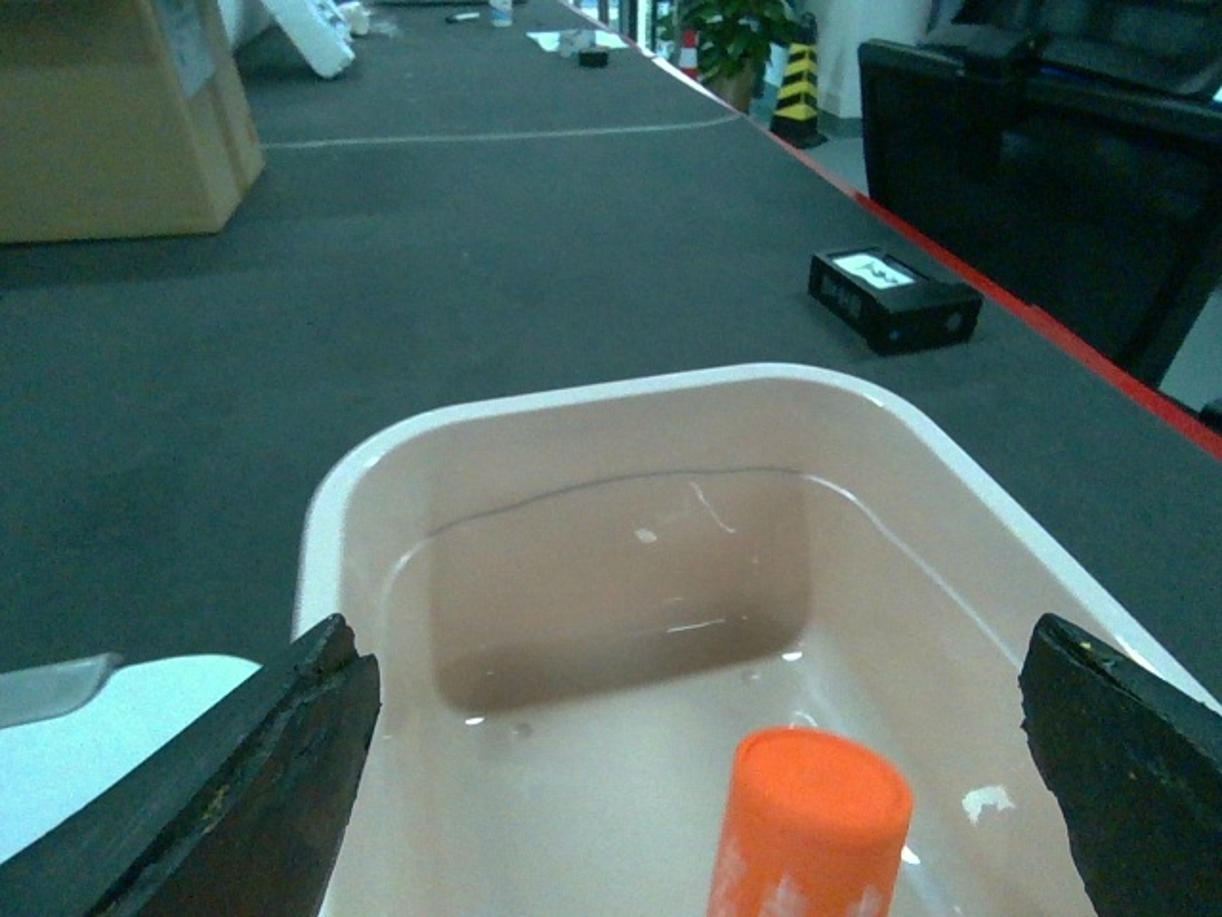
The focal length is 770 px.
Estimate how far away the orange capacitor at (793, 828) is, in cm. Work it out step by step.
Actual size ≈ 4.7 cm
Edge pixels: (725, 815), (901, 849)
Size in the image = √((901 - 725)² + (849 - 815)²) = 179 px
Depth = focal length · actual size / size in the image = 770 · 4.7 / 179 = 20.2 cm
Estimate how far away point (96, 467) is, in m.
0.525
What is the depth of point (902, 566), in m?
0.311
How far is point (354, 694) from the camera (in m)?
0.094
